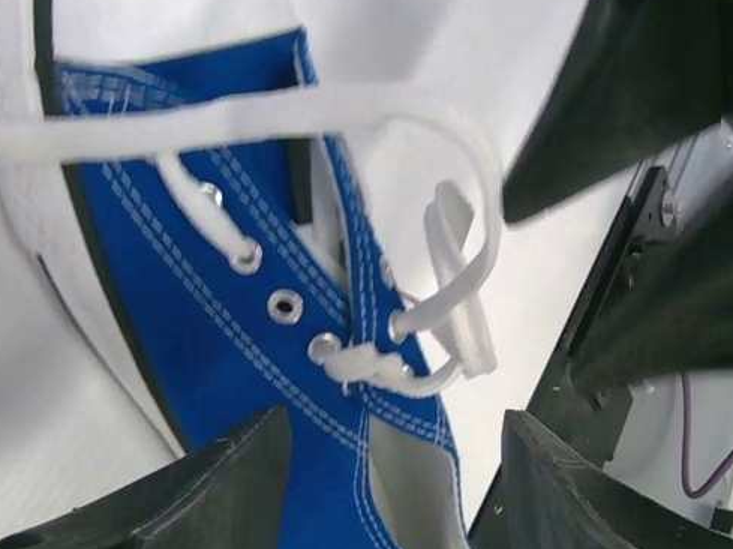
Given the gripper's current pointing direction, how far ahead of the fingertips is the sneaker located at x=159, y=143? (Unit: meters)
0.049 meters
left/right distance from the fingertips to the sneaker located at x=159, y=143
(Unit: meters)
left: 0.056 meters
